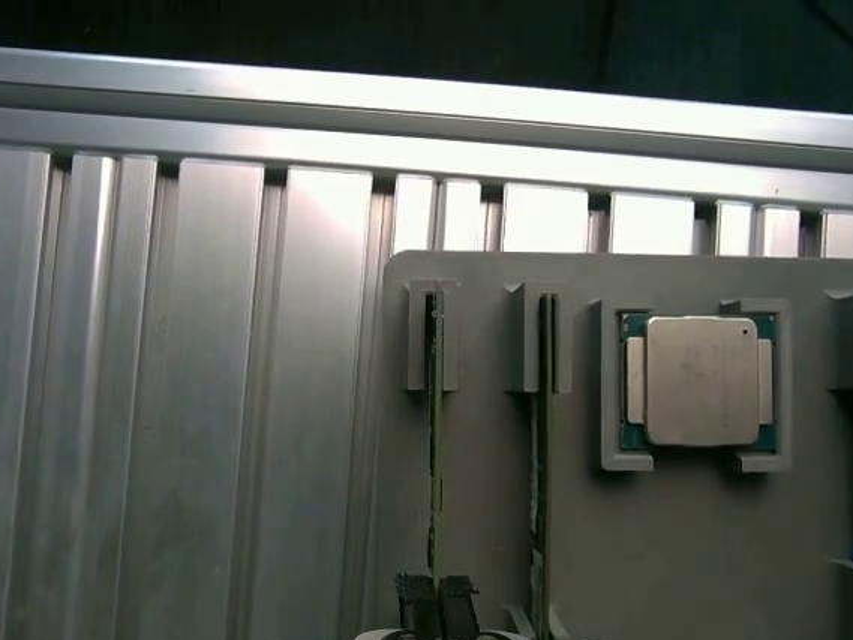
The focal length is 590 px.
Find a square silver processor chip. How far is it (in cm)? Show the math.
Pixel: (702, 403)
Opposite edges: (702, 317), (702, 445)
Size in pixels = 445 − 317 = 128 px
Actual size ≈ 4.2 cm
Distance = focal length × actual size ÷ size in pixels = 590 × 4.2 ÷ 128 = 19.4 cm
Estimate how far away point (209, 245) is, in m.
0.216
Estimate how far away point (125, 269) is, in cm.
21.5
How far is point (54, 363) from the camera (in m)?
0.213
